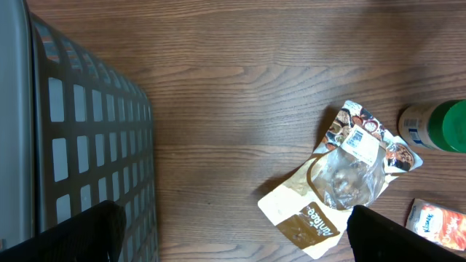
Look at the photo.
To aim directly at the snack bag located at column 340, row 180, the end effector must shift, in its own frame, down.
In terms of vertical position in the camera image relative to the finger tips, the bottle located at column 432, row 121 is further up.
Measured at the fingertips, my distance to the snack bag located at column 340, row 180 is 29cm.
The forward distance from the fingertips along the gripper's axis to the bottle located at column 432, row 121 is 20cm.
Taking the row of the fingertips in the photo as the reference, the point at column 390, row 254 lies below it.
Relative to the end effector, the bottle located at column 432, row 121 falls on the right.
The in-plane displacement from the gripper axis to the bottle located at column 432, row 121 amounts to 25cm right and 4cm down.
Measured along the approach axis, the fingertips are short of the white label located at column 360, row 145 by 21cm.
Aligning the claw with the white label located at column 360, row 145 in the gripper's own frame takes 17cm right and 8cm down.
